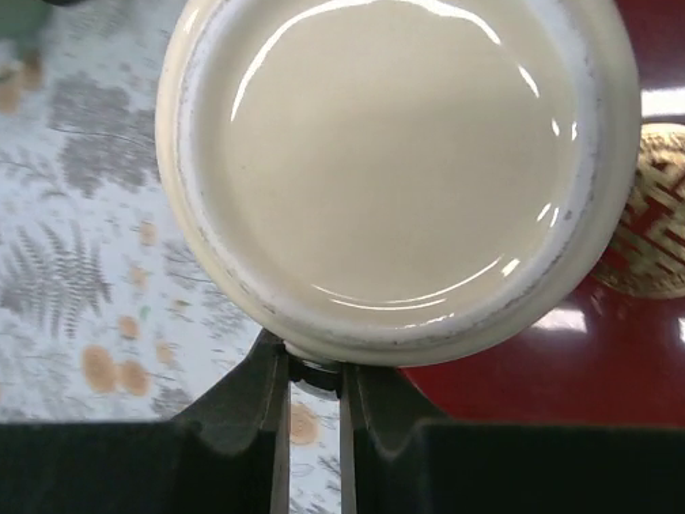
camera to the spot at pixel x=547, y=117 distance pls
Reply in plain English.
Depth: 9 centimetres.
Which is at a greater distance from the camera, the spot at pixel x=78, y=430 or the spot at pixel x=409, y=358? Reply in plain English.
The more distant is the spot at pixel x=409, y=358.
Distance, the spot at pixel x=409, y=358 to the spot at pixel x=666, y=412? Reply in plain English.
Approximately 19 centimetres.
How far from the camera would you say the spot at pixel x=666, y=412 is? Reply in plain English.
Roughly 23 centimetres.
